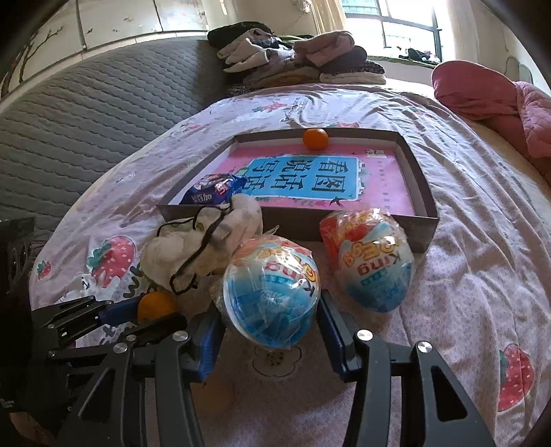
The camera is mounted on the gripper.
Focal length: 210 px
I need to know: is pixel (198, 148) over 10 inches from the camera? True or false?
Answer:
true
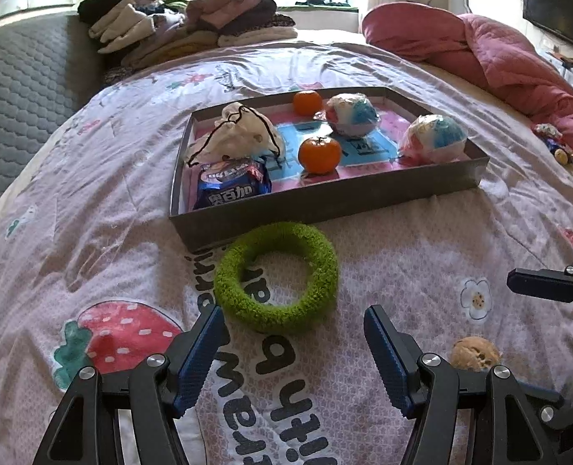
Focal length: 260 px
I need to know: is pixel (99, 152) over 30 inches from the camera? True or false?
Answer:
false
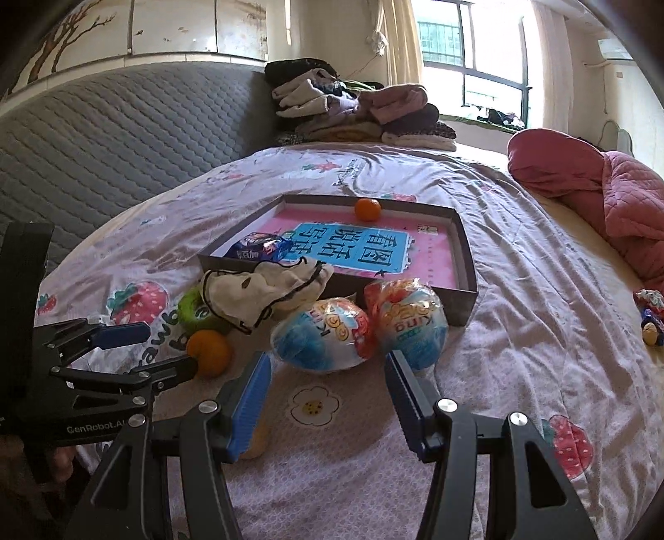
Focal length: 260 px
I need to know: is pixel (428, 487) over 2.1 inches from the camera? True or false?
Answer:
true
